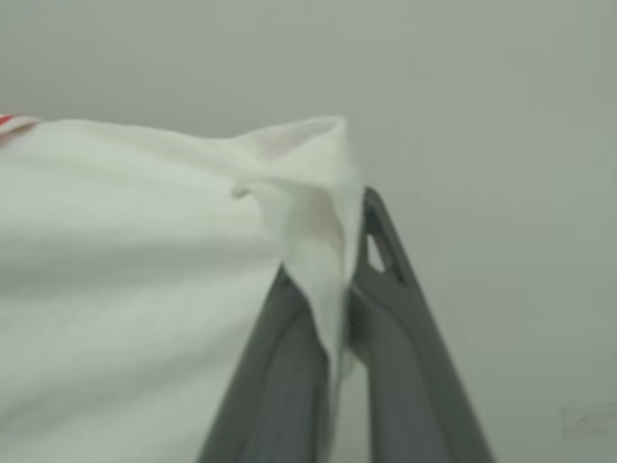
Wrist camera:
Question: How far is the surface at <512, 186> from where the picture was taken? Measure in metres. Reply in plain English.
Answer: I'd estimate 0.493 m.

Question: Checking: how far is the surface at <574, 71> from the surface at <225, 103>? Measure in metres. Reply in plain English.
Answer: Somewhere around 0.314 m.

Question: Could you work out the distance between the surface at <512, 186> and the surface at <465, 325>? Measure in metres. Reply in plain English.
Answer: They're about 0.160 m apart.

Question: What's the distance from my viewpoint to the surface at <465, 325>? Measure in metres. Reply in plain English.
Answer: Somewhere near 0.569 m.

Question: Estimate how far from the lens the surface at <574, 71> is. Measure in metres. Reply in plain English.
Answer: I'd estimate 0.435 m.

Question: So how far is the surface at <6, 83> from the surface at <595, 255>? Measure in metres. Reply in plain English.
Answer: I'd say 0.604 m.

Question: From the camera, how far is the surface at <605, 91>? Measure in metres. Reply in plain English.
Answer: Maybe 0.437 m.

